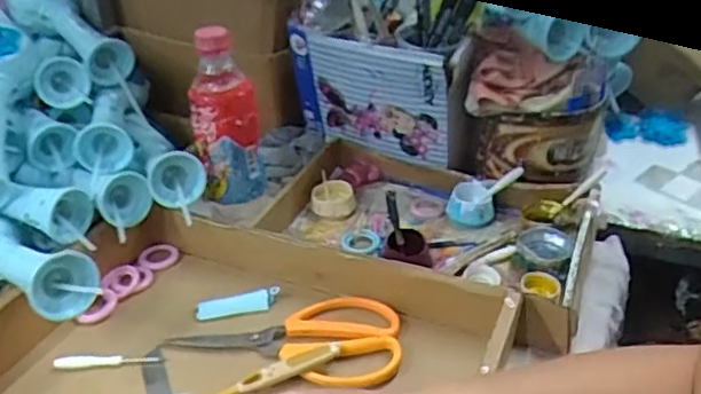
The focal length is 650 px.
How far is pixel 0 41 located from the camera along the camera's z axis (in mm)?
620

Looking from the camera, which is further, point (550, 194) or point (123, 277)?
point (550, 194)

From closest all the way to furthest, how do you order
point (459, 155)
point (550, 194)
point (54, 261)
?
point (54, 261), point (550, 194), point (459, 155)

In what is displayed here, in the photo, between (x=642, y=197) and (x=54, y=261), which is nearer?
(x=54, y=261)

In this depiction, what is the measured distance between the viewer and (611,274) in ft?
1.984

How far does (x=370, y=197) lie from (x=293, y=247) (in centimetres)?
16.2

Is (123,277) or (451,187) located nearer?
(123,277)

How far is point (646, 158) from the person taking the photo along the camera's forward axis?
78.9cm

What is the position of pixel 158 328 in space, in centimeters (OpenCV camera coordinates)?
(-16.1, 11.0, 54.8)

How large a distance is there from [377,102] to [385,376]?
0.955 ft

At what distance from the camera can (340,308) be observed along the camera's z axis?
556mm

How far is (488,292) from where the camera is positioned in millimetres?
521

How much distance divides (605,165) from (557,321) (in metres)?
0.342

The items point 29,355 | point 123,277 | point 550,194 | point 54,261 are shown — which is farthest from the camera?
point 550,194

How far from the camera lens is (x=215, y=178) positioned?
0.610 meters

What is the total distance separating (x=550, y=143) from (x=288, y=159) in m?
0.273

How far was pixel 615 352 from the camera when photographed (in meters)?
0.413

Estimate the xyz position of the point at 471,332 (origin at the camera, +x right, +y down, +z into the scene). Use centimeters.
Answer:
(9.8, 11.0, 52.9)

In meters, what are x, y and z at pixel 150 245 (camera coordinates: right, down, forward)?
(-0.195, 0.048, 0.639)

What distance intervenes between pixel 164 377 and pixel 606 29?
50.9cm

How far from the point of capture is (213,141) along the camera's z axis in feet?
1.948

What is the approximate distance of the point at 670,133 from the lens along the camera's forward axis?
2.737ft

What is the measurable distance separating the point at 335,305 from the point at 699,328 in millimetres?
573
